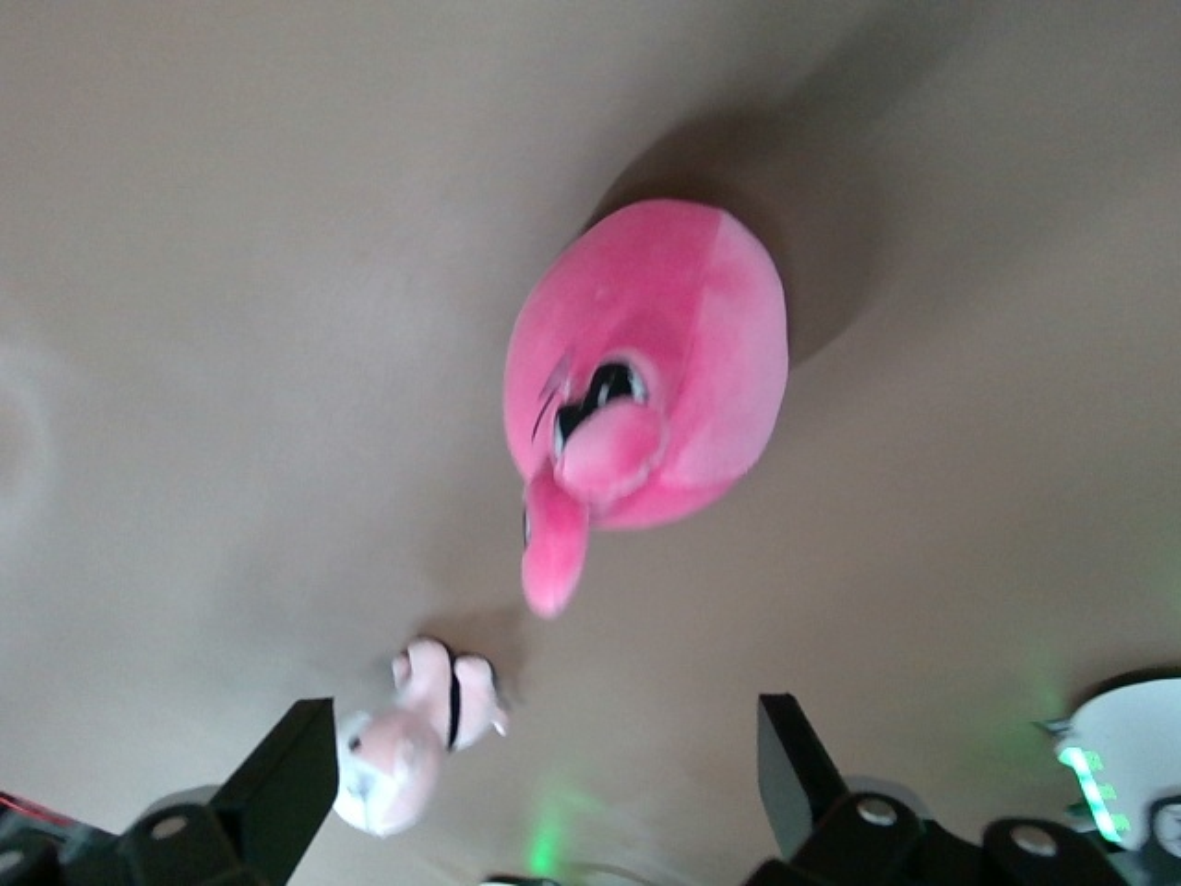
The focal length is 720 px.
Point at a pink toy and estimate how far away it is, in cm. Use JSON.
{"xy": [646, 370], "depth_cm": 29.2}
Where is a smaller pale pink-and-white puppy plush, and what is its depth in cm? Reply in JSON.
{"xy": [392, 755], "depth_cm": 65.1}
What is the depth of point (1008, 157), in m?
0.35
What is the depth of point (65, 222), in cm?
48.2
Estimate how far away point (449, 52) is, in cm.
36.8
